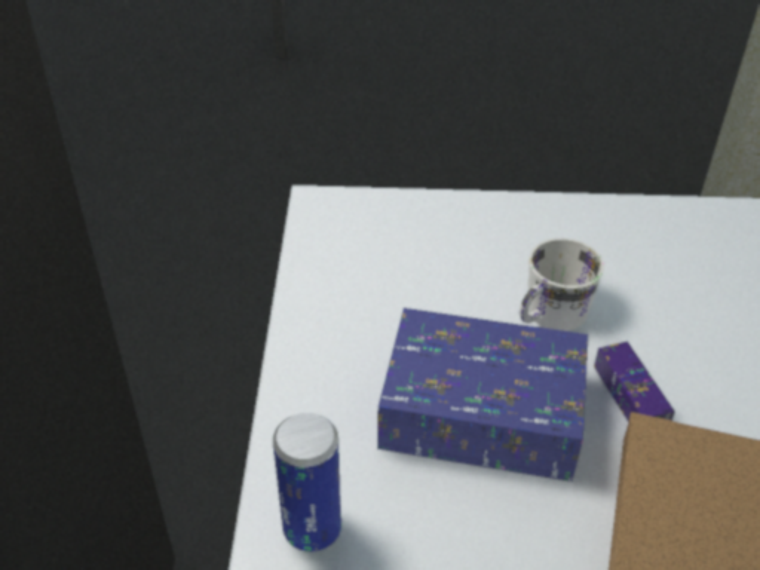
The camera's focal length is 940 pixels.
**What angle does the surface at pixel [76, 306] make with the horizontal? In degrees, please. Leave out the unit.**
90

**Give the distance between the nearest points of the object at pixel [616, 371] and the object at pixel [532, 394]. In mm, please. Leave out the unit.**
20

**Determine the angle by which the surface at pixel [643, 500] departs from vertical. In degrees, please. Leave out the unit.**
90

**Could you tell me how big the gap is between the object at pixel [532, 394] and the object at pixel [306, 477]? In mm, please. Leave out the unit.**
77

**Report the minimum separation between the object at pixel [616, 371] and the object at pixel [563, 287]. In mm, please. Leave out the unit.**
52

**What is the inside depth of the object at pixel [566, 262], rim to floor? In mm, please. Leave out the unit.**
64

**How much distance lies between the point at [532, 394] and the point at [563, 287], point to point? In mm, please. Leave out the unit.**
146

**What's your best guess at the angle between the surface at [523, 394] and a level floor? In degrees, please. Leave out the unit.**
0

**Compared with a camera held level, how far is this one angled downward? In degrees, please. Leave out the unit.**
43

